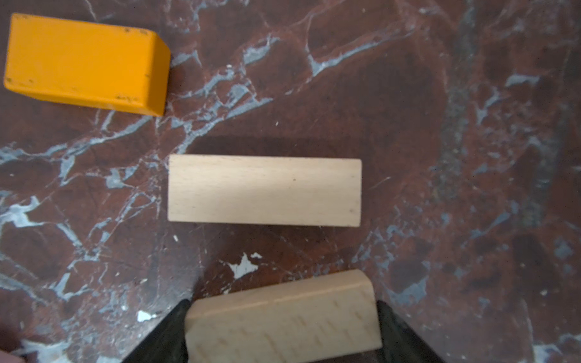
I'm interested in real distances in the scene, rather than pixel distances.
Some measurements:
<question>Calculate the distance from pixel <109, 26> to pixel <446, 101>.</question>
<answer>145 millimeters</answer>
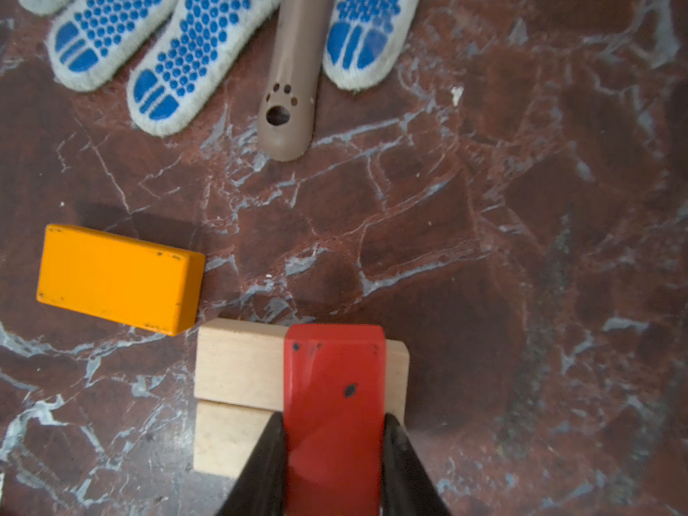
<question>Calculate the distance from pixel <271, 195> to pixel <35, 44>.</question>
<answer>120 millimeters</answer>
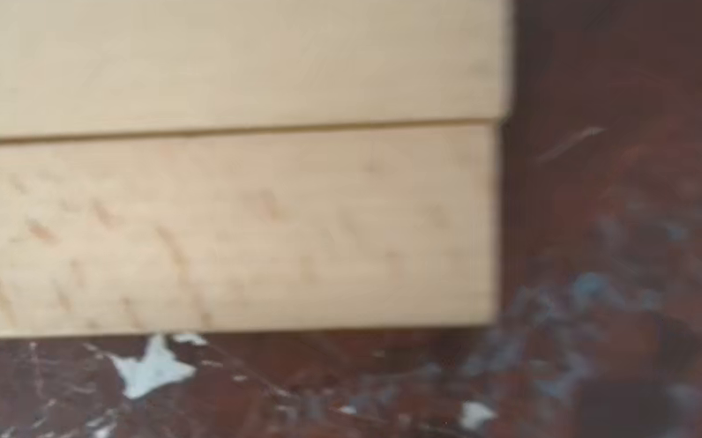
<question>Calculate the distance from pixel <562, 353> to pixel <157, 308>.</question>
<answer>62 millimeters</answer>
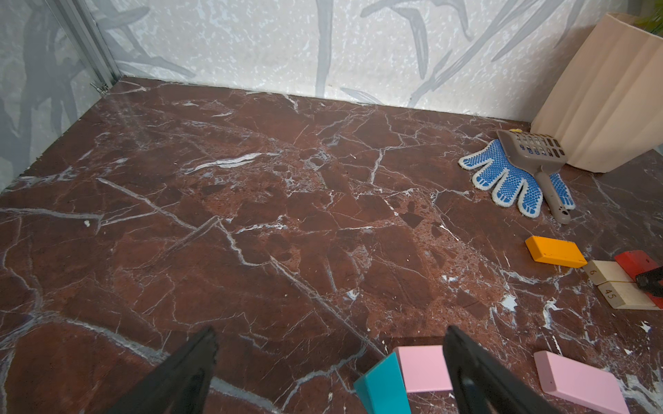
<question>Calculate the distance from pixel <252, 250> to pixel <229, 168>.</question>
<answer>123 millimeters</answer>
